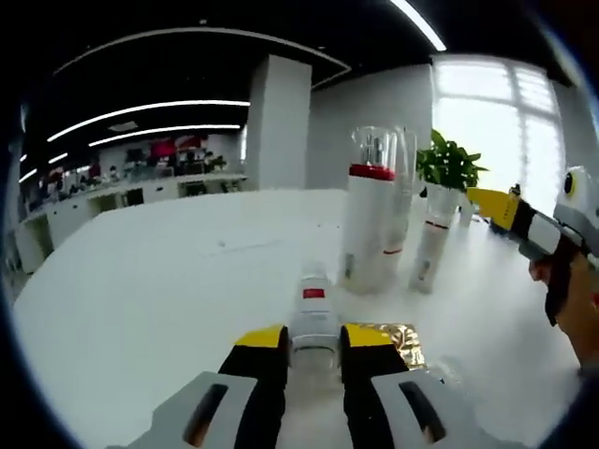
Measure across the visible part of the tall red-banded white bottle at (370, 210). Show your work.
Actual size ≈ 4.6 cm
Opposite edges: (345, 208), (389, 212)
Apparent size = √((389 - 345)² + (212 - 208)²) = 44 px
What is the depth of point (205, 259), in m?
0.250
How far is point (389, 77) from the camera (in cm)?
197.7
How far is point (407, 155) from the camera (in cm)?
21.2
